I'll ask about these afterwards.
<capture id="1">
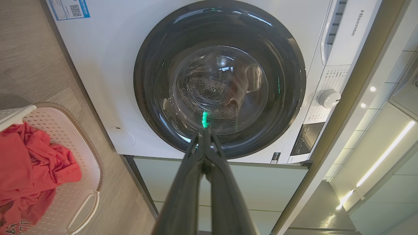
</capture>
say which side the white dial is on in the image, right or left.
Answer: right
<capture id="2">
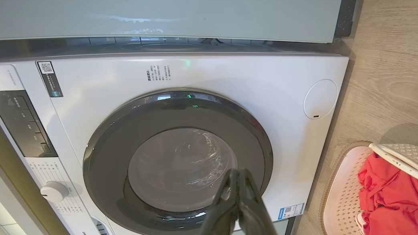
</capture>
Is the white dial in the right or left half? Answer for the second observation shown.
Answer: left
